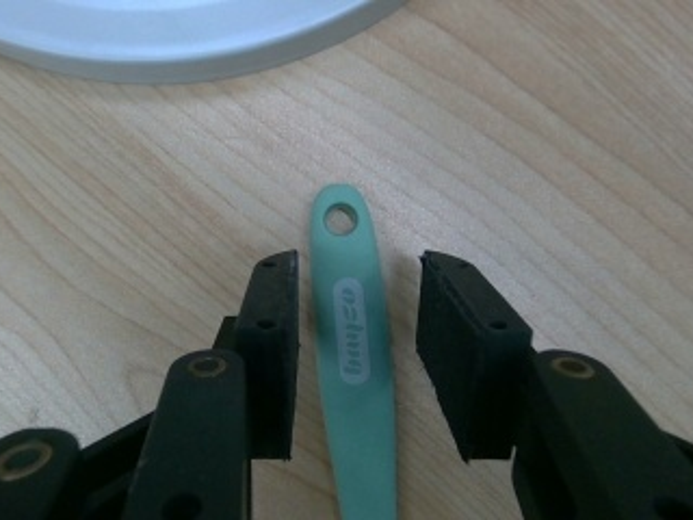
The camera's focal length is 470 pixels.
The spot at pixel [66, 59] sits 11cm from the camera.
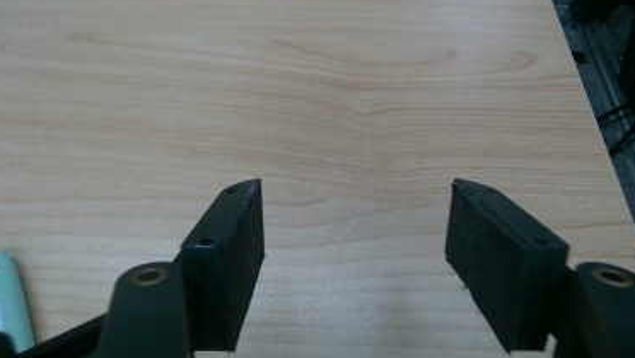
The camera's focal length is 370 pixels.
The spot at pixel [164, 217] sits 16cm from the camera.
